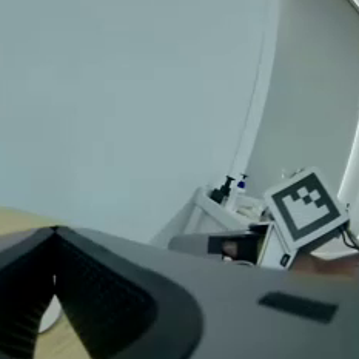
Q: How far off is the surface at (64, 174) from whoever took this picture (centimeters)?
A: 82.1 centimeters
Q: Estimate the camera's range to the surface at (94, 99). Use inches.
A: 30.7 inches
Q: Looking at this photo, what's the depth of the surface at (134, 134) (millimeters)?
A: 904 millimeters
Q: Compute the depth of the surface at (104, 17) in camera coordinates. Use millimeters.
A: 697 millimeters
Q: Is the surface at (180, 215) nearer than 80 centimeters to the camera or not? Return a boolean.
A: false
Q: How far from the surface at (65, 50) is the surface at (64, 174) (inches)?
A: 18.9 inches
